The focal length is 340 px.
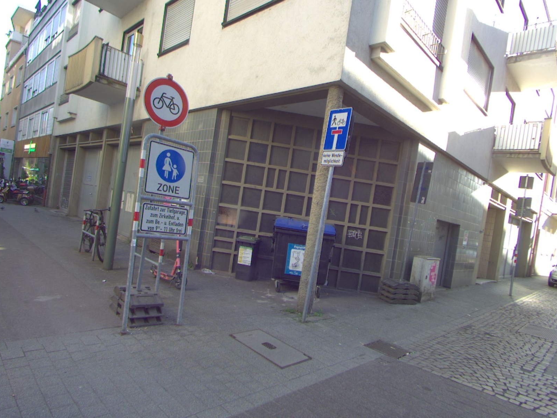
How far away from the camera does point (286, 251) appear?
6.80 meters

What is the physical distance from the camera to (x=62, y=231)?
11119mm

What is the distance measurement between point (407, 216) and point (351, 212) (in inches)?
50.2

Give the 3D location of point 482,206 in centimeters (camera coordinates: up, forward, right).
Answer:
(8, 1183, 698)

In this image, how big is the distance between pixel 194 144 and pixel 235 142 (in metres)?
1.14

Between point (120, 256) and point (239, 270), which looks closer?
point (239, 270)

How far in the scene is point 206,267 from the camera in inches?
307

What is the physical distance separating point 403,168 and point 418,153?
0.47 m

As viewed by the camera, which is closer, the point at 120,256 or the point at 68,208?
the point at 120,256

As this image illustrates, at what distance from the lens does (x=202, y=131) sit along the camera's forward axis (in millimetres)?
8187

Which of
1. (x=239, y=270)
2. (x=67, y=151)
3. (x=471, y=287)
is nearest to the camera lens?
(x=239, y=270)

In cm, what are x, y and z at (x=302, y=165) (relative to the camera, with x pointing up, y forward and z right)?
(97, 795, 55)

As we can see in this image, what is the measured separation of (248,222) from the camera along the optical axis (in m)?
7.95

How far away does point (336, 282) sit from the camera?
7925 millimetres

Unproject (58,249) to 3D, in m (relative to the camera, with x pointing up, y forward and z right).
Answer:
(-0.92, 8.05, -5.20)

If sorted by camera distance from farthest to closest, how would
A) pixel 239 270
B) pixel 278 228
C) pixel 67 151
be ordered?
pixel 67 151 > pixel 239 270 > pixel 278 228

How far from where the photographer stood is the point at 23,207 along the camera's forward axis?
17428mm

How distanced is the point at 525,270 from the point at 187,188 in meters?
21.5

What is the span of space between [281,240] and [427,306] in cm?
373

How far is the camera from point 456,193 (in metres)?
9.90

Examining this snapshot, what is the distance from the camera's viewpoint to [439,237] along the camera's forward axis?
33.8ft

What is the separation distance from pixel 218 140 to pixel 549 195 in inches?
912
